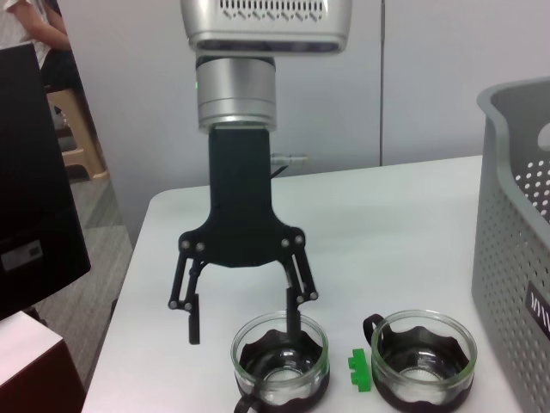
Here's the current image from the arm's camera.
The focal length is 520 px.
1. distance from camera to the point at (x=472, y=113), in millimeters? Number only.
713
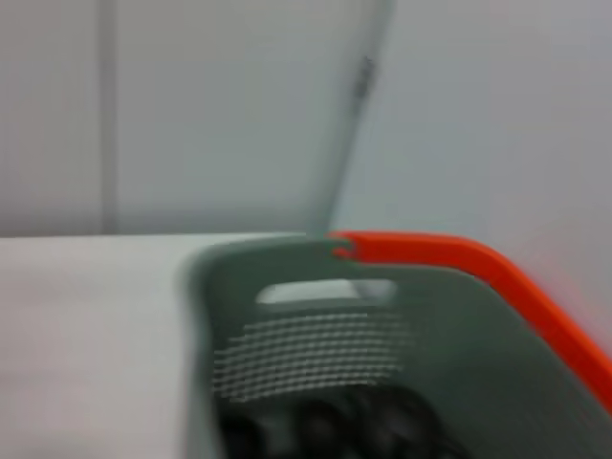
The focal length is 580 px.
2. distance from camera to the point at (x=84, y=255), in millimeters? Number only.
591
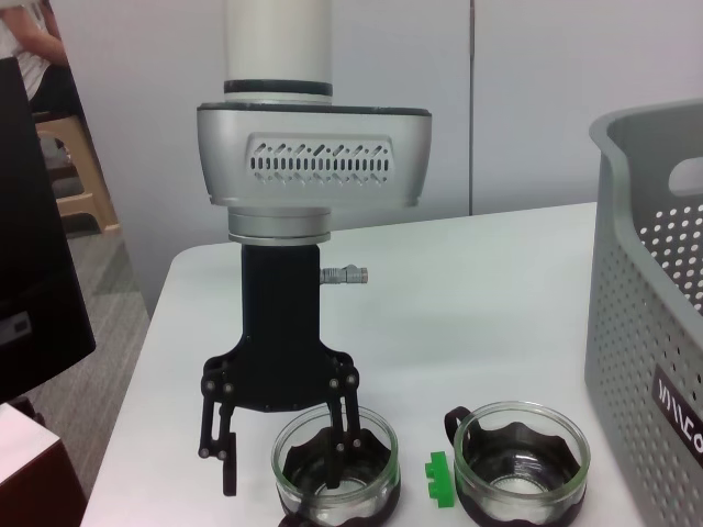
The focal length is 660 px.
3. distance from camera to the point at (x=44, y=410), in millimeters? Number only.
1636
